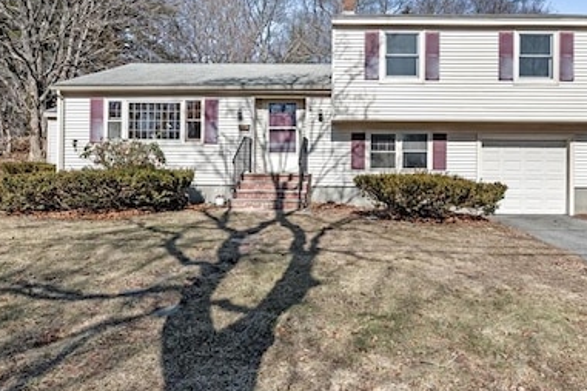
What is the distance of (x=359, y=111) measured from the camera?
1232 centimetres

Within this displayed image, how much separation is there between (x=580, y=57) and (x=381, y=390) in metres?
11.5

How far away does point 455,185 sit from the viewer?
10.0 m

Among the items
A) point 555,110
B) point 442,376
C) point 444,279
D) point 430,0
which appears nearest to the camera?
point 442,376

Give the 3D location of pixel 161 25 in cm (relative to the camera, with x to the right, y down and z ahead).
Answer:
(-597, -782, 2380)

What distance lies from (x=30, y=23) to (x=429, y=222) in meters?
14.6

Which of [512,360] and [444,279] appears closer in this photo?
[512,360]

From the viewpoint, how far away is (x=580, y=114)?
11591 mm

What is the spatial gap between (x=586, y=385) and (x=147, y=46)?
75.7 ft

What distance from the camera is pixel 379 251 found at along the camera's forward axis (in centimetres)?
732

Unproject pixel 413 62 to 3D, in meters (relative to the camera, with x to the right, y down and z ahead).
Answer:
(3.00, -3.31, 12.26)

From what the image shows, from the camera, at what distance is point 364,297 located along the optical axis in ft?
16.8

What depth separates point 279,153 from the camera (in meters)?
13.6

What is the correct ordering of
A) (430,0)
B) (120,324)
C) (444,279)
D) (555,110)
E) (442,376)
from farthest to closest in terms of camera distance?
(430,0), (555,110), (444,279), (120,324), (442,376)

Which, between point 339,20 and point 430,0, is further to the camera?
point 430,0

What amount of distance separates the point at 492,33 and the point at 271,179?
6570 millimetres

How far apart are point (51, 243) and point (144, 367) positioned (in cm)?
503

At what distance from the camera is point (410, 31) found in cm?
1216

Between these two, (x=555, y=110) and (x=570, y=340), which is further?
(x=555, y=110)

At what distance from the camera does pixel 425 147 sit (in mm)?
12837

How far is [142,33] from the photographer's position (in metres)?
22.3

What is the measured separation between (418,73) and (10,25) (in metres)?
14.3

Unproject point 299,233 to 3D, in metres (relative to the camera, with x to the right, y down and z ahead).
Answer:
(0.14, 0.65, 8.90)
